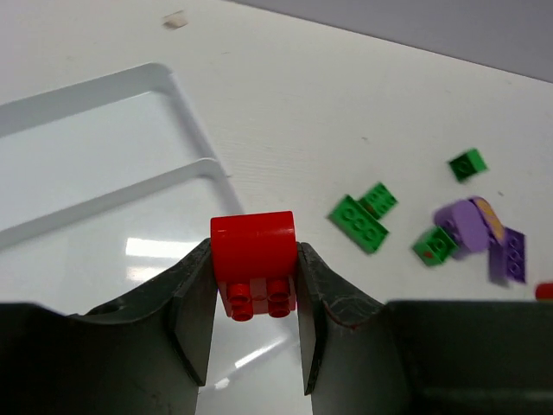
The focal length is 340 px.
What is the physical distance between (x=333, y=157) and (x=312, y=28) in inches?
7.44

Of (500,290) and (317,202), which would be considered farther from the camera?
(500,290)

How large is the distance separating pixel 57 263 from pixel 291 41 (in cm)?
36.5

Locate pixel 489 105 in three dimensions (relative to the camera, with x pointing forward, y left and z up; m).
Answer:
(0.501, -0.328, 0.158)

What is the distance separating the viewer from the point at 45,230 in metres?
0.283

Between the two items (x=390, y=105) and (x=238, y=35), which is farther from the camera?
(x=390, y=105)

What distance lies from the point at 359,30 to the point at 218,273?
46.3 centimetres

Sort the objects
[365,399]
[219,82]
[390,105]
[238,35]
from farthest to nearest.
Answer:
[390,105]
[238,35]
[219,82]
[365,399]

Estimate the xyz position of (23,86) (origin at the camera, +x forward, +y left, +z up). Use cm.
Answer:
(32.4, 23.8, 12.0)

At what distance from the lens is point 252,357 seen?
30.4cm

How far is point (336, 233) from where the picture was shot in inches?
14.51

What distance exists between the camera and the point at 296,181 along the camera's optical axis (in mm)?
374

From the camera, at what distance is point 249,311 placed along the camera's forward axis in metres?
0.140

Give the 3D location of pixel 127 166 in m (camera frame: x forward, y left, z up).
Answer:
(0.325, 0.137, 0.043)

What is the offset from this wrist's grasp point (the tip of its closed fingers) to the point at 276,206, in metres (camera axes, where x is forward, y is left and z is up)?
(0.209, -0.012, 0.021)

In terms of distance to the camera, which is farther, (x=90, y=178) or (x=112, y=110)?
(x=112, y=110)

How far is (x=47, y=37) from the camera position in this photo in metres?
0.346

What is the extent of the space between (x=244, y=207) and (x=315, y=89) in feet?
0.649

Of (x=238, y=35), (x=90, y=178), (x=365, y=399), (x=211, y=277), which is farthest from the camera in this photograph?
(x=238, y=35)

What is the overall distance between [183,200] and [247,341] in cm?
14.5

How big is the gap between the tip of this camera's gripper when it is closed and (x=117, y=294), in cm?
19.6

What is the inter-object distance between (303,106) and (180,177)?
179 mm

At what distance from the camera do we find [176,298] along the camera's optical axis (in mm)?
83

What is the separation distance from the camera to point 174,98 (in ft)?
1.156

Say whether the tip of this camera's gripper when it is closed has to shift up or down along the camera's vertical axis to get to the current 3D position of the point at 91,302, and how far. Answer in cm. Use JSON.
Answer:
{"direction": "down", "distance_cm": 6.0}

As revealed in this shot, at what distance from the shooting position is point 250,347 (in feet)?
1.003

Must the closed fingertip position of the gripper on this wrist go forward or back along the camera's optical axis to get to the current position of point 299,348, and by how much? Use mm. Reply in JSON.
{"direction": "forward", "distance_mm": 168}
